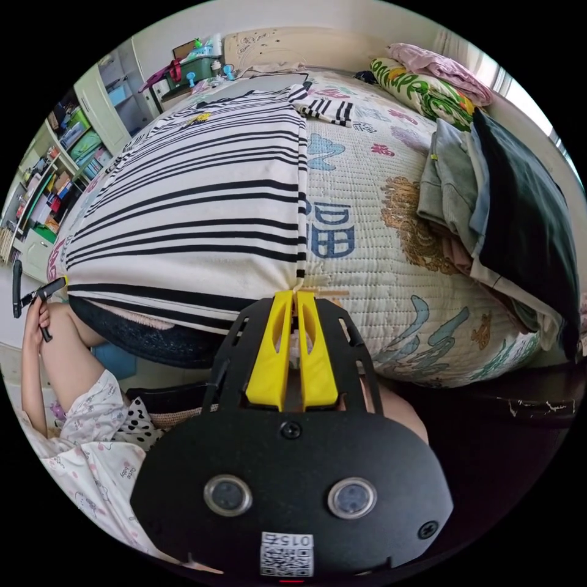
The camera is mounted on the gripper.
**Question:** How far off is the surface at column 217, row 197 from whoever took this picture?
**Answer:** Approximately 22.7 centimeters.

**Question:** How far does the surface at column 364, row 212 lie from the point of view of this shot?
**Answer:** Approximately 23.7 centimeters.

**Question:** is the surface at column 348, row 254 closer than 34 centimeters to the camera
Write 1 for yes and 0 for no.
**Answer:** 1

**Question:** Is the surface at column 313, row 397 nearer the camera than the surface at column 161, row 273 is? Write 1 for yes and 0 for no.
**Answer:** 1

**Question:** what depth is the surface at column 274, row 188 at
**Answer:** Approximately 23.2 centimeters.

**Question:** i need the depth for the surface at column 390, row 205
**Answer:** Approximately 23.9 centimeters.

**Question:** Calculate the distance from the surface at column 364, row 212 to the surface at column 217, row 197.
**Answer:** Approximately 23.0 centimeters.

